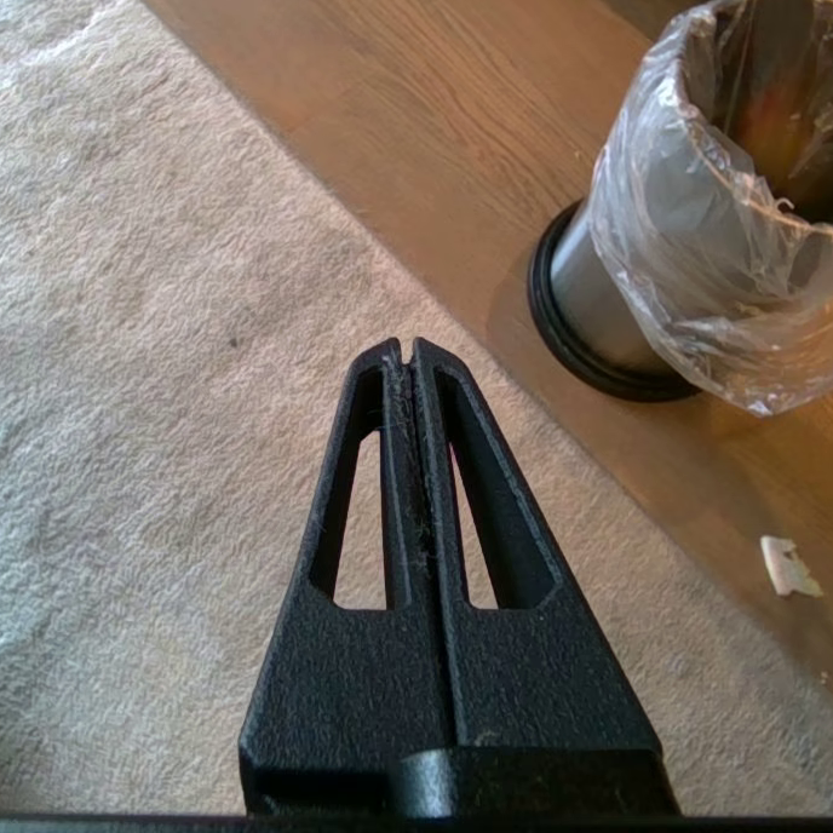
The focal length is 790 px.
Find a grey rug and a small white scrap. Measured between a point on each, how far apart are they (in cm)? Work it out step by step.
Grey rug: pixel (65, 296), depth ≈ 80.3 cm
Small white scrap: pixel (792, 580), depth ≈ 74.0 cm
Offset in the image plane ≈ 75.8 cm
Depth offset = 80.3 − 74.0 = 6.3 cm
Straight-line distance = √(offset in the image plane² + depth offset²) = √(75.8² + 6.3²) = 76.1 cm
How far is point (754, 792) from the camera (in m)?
0.680
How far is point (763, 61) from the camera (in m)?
0.580
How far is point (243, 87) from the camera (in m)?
0.896
